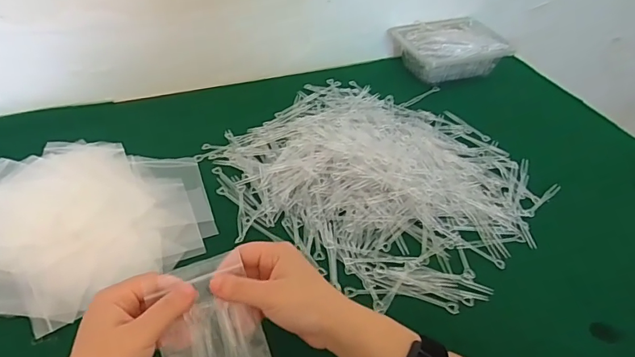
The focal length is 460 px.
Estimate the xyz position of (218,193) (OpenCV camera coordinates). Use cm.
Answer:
(-12.1, 1.9, 55.6)

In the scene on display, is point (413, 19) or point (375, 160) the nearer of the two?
point (375, 160)

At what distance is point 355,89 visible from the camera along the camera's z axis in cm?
73.0

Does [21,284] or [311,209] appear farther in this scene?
[311,209]

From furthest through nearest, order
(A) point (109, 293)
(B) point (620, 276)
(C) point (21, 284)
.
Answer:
(B) point (620, 276), (C) point (21, 284), (A) point (109, 293)

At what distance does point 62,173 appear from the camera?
20.08 inches

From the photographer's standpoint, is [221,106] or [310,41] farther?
[310,41]

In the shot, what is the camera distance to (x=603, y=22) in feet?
3.54

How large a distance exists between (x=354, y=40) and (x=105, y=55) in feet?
1.31

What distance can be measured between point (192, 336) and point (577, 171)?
2.124 feet

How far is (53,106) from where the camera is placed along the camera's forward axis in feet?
2.16

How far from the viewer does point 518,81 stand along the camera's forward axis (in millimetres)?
867

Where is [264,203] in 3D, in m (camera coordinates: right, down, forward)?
(-0.063, 0.030, 0.540)

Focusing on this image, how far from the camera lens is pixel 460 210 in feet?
1.76

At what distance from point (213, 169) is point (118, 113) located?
18.6 cm

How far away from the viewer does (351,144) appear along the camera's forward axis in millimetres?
579

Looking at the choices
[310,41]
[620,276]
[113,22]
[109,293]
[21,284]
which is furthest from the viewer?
[310,41]

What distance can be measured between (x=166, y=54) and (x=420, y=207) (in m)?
0.43

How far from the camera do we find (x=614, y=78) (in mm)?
1135

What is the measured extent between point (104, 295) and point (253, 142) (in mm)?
324

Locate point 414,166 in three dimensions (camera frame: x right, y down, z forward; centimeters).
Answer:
(12.0, -1.5, 57.1)

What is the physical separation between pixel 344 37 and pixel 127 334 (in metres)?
0.61

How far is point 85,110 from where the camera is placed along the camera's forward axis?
0.66 meters
